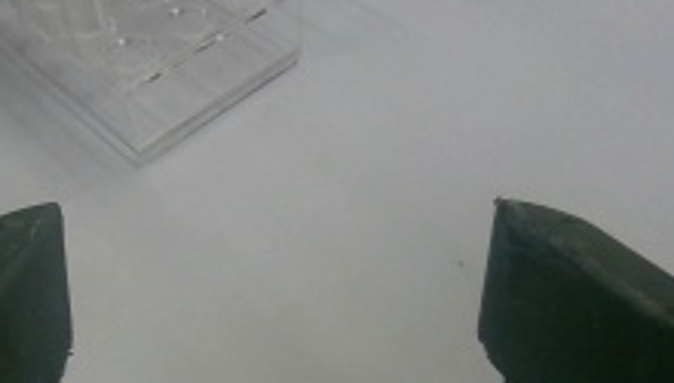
<question>Estimate the distance between the camera and point (x=427, y=65).
Options: 26.8 centimetres | 39.2 centimetres</question>
<answer>26.8 centimetres</answer>
<question>Depth estimate for point (x=663, y=222), please.
Options: 22.3 centimetres | 6.4 centimetres | 14.7 centimetres | 9.7 centimetres</question>
<answer>22.3 centimetres</answer>
<question>point (x=565, y=93) or point (x=222, y=353) nearer to camera
Options: point (x=565, y=93) | point (x=222, y=353)</question>
<answer>point (x=222, y=353)</answer>
